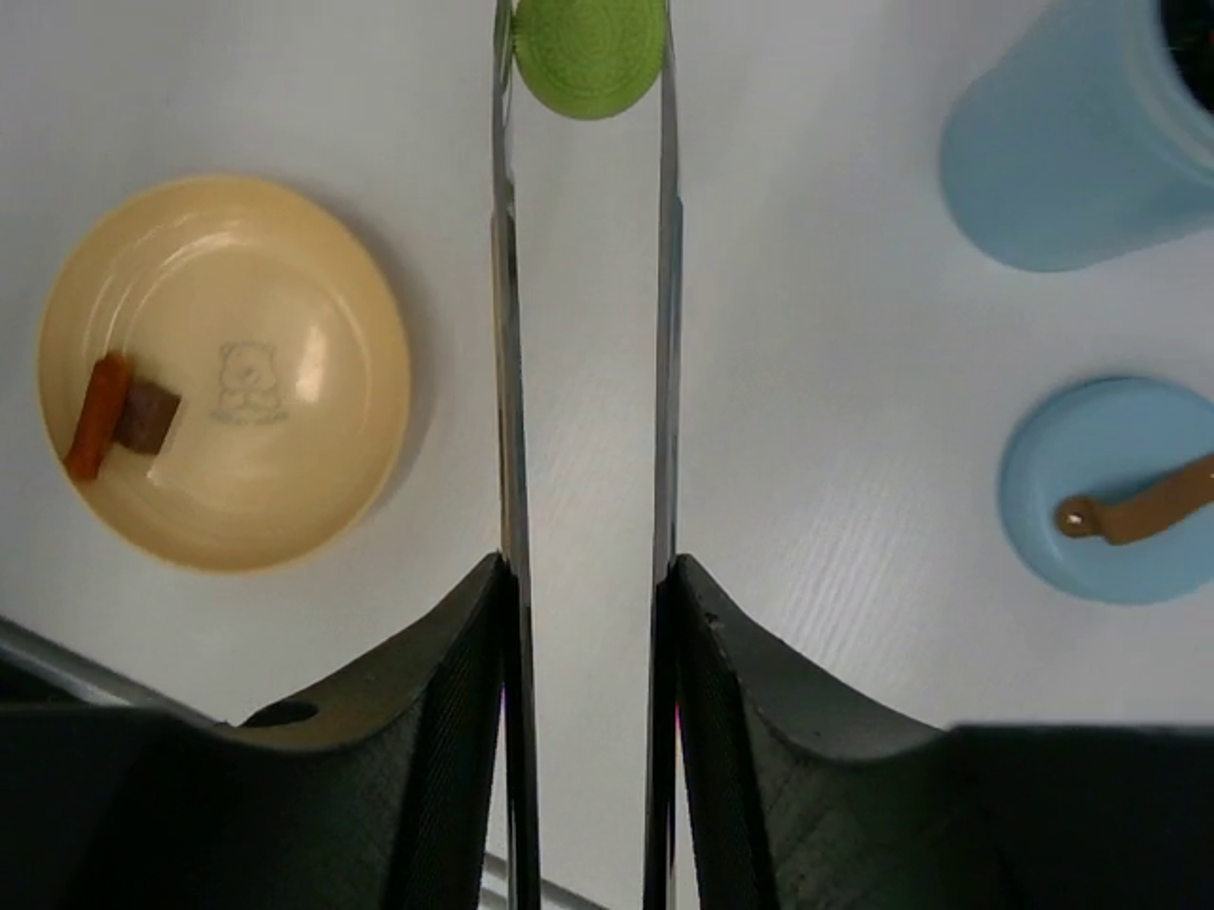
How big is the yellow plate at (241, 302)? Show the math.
True span ~ 19.8 cm
Opposite edges: (223, 177), (223, 571)
Apparent span = 571 - 177 = 394 px
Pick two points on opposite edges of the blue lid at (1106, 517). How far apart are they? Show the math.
True span ~ 10.5 cm
Opposite edges: (1106, 380), (1106, 601)
Apparent span = 601 - 380 = 221 px
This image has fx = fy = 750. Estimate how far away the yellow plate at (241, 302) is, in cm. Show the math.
Distance from the camera = focal length * true span / apparent span = 750 * 19.8 / 394 = 37.7 cm
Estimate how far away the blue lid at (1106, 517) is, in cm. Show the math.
Distance from the camera = focal length * true span / apparent span = 750 * 10.5 / 221 = 35.6 cm
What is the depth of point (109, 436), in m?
0.377
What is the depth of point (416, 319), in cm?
38.3
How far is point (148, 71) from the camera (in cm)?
38.4
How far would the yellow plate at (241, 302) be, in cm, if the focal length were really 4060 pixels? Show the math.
Distance from the camera = focal length * true span / apparent span = 4060 * 19.8 / 394 = 204.0 cm
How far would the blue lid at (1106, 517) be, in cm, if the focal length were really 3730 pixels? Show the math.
Distance from the camera = focal length * true span / apparent span = 3730 * 10.5 / 221 = 177.2 cm
